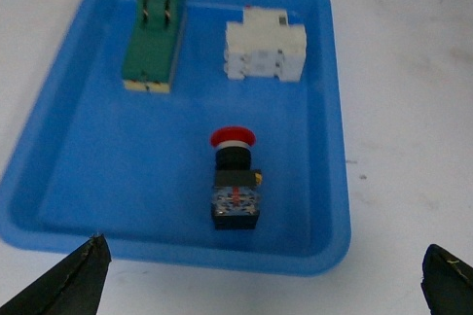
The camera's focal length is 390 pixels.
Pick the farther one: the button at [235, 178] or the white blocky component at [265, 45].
The white blocky component.
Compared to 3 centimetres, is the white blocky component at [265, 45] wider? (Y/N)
Y.
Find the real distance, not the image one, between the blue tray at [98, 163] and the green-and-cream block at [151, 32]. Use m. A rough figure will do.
0.14 metres.
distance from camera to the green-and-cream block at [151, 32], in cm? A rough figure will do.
39 centimetres.
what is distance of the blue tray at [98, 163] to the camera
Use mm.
341 millimetres.
